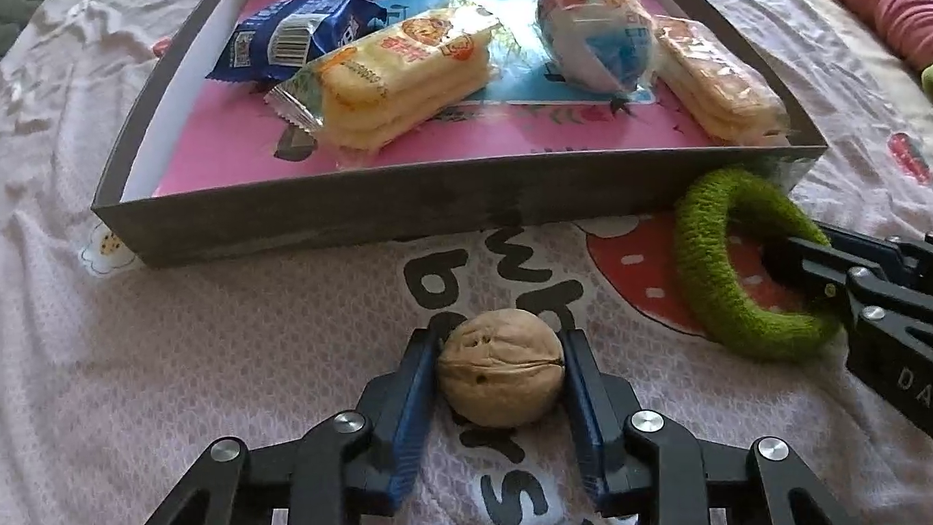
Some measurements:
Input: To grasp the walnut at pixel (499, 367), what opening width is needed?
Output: 3.2 centimetres.
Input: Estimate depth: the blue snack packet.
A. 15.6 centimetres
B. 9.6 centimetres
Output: A.
